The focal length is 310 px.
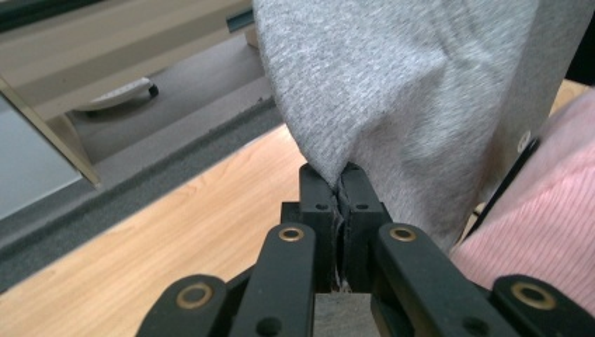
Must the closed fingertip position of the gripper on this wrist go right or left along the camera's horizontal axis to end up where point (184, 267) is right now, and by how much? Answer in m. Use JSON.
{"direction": "left", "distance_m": 0.124}

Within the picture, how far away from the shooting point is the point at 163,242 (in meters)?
0.330

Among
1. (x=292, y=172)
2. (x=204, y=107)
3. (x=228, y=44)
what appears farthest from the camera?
(x=228, y=44)

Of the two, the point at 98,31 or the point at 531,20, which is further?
the point at 98,31

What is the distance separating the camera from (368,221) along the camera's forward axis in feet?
0.267

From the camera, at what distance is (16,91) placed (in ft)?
3.171

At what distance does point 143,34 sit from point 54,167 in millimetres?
596

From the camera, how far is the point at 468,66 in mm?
137

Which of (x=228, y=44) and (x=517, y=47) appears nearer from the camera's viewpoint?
(x=517, y=47)

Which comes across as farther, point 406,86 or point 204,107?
point 204,107

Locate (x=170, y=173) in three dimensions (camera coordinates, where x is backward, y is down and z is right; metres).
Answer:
(-1.254, 0.020, -0.526)

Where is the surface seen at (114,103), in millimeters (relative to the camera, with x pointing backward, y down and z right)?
(-1551, -335, -941)

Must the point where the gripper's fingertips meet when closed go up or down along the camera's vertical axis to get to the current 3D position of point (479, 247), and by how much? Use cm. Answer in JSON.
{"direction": "down", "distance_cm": 2.1}

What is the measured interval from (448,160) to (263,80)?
1589mm

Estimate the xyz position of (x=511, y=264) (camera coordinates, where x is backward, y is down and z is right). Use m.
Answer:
(-0.097, 0.031, 0.069)

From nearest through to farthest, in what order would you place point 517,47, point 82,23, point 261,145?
point 517,47
point 261,145
point 82,23

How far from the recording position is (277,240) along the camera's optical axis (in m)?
0.069

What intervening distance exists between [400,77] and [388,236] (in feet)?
0.228

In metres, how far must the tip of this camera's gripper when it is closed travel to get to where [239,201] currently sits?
0.258

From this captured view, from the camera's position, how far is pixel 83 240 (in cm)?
107.7

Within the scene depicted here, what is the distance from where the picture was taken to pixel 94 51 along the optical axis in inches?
40.85

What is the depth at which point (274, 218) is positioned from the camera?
13.11 inches

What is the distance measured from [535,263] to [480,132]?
0.076 m

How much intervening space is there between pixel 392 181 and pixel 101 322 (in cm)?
29.4

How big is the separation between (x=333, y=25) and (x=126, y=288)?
313 millimetres

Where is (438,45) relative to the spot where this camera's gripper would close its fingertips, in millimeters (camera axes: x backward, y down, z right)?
(-19, -61, 52)

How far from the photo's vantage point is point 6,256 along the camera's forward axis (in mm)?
1076
